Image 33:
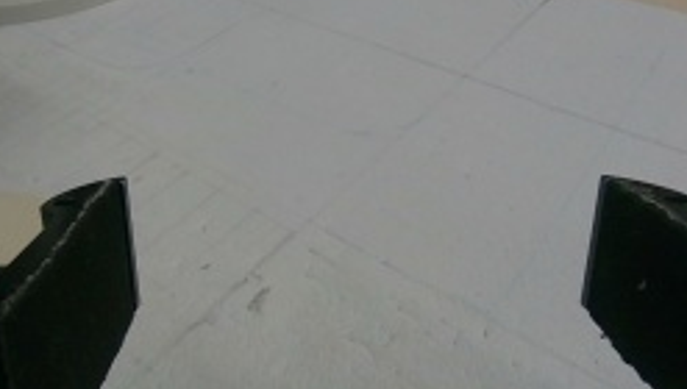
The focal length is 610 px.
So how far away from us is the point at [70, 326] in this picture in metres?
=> Close to 0.08 m.
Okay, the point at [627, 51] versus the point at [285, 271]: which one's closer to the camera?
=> The point at [285, 271], I think.
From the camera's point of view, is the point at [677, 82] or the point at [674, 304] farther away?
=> the point at [677, 82]
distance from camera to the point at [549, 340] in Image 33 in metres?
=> 0.19 m or so.
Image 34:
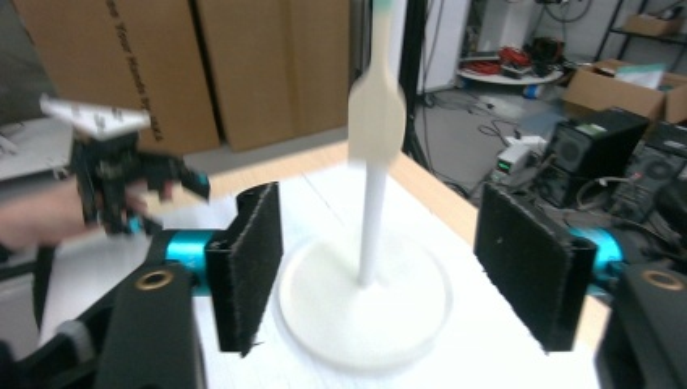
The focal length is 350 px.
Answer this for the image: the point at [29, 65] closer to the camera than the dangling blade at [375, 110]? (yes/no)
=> no
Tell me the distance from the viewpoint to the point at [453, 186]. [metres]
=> 1.73 m, roughly.
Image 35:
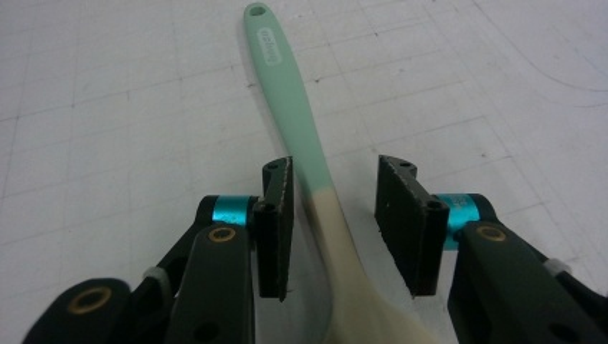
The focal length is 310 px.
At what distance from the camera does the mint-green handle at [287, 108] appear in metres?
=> 0.13 m.
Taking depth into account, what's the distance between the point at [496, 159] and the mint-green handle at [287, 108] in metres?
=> Around 0.08 m.
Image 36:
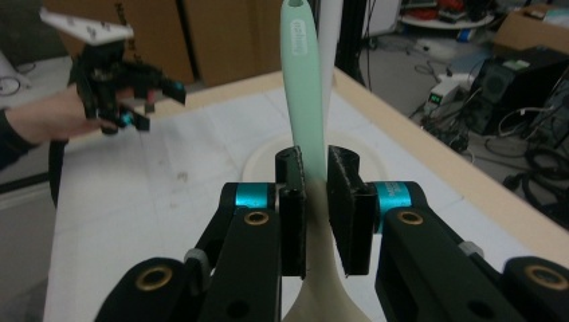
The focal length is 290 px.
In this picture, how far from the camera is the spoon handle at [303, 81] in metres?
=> Roughly 0.11 m from the viewpoint.
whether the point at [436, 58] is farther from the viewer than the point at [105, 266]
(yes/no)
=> yes
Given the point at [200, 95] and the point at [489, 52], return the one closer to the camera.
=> The point at [200, 95] is closer.
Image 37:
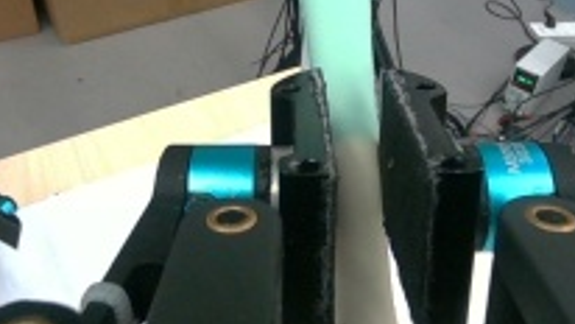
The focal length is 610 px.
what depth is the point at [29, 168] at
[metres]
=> Roughly 0.64 m.
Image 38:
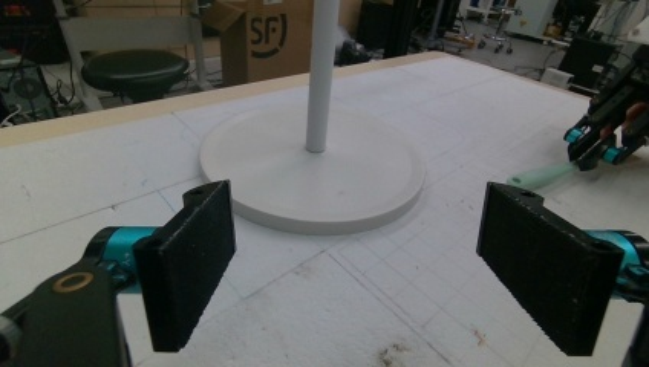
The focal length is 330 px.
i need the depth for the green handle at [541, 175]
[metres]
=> Around 0.33 m.
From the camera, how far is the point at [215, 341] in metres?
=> About 0.16 m from the camera.
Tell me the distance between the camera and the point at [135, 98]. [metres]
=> Close to 1.00 m.
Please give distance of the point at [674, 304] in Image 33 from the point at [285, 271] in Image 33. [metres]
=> I get 0.14 m.
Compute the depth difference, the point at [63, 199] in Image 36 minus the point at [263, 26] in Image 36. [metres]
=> Looks like -1.46 m.
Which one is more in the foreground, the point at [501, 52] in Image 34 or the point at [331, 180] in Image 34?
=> It looks like the point at [331, 180] in Image 34 is nearer.
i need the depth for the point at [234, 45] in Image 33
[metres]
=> 0.32 m, roughly.
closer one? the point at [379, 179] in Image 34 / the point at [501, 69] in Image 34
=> The point at [379, 179] in Image 34 is nearer the lens.
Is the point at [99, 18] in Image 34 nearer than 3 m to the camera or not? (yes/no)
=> yes
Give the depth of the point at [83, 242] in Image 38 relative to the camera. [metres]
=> It's about 0.21 m away.
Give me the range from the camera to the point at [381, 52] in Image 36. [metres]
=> About 2.33 m from the camera.
